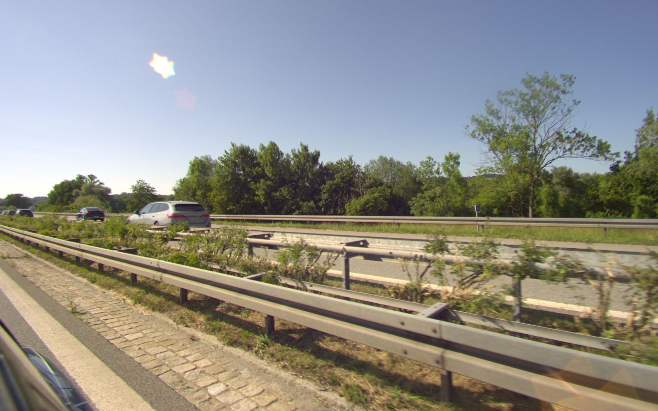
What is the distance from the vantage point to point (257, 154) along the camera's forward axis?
5680 centimetres

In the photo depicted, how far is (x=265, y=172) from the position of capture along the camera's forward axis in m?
55.6

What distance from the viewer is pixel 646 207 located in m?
26.8

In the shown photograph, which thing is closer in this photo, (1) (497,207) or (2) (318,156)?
(1) (497,207)

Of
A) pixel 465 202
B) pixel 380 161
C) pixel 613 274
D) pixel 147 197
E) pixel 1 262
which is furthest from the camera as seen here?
pixel 147 197

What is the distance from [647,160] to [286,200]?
39.5 metres

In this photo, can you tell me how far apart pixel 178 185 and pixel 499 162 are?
52.3 meters

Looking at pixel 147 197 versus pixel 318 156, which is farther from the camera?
pixel 147 197

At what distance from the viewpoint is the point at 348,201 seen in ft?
162

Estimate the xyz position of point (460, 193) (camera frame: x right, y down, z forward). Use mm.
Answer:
(14065, -1103, 35145)

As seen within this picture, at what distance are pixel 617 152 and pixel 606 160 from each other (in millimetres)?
915

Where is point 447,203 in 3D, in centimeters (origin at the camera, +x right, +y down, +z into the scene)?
(1534, -5, 4250)

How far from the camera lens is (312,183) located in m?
51.4

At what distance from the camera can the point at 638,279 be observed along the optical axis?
2717 millimetres

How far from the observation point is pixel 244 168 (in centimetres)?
5496

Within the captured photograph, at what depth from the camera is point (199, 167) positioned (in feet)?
188

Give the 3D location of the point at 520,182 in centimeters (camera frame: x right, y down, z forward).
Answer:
(1878, -206, 3269)

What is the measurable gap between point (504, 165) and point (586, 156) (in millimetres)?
8015

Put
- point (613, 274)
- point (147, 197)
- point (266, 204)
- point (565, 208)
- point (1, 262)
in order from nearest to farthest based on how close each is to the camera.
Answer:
point (613, 274), point (1, 262), point (565, 208), point (266, 204), point (147, 197)

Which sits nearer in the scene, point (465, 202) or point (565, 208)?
point (565, 208)

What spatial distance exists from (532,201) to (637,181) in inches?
318

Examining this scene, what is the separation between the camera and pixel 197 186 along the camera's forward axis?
57549 millimetres

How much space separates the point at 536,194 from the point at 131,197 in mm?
67895
